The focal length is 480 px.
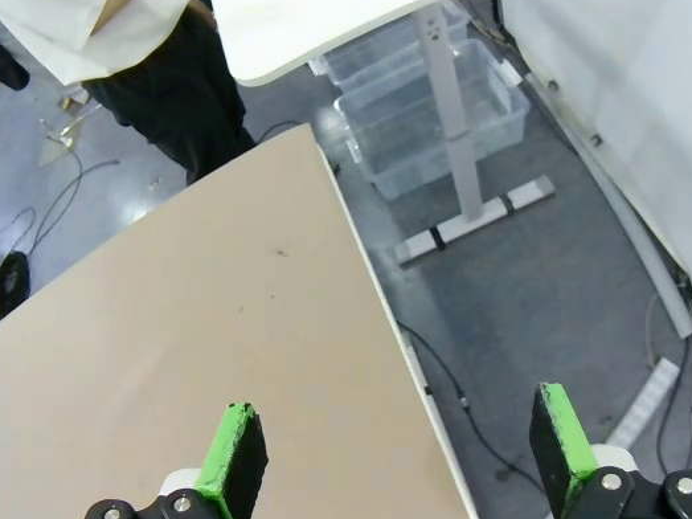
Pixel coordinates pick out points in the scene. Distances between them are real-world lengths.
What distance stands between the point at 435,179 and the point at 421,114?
0.749ft

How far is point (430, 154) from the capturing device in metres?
1.431

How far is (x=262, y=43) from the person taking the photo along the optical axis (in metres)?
0.561

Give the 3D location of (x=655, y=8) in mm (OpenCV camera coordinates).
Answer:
(529, -442, 630)

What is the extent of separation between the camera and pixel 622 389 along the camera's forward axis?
1.209 m

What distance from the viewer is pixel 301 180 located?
46.2 cm

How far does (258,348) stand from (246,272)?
77 mm

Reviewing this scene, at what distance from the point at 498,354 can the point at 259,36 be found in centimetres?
113.0

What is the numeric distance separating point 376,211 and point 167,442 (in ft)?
4.192

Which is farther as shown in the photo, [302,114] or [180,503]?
[302,114]

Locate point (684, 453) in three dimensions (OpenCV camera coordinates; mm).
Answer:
(973, 564, 1064)

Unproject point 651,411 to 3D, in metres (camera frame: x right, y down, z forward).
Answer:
(0.886, 0.443, 1.154)

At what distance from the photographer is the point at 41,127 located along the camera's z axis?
2.559 metres

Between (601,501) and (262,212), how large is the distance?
420 mm

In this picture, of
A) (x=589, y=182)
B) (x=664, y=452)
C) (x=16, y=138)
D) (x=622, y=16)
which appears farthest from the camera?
(x=16, y=138)

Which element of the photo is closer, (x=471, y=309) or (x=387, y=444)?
(x=387, y=444)

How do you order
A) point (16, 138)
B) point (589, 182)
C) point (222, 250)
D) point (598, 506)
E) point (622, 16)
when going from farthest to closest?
point (16, 138) → point (589, 182) → point (622, 16) → point (222, 250) → point (598, 506)

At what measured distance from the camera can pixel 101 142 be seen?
7.170 feet

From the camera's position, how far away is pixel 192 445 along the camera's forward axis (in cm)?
39.0

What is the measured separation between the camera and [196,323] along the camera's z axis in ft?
1.442

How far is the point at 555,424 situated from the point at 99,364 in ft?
1.590

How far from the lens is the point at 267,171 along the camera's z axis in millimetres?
483

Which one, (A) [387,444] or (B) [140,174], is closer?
(A) [387,444]
